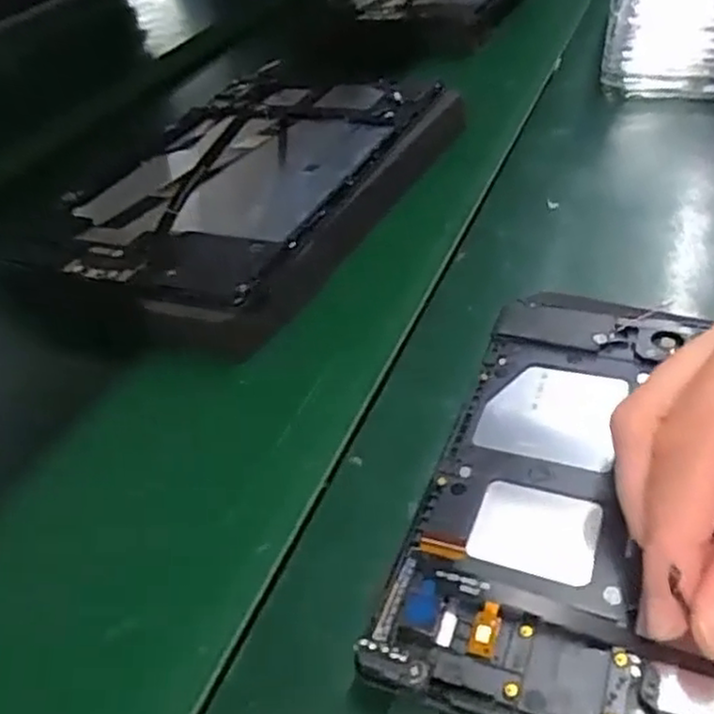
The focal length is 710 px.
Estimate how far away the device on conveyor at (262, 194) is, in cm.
38.0
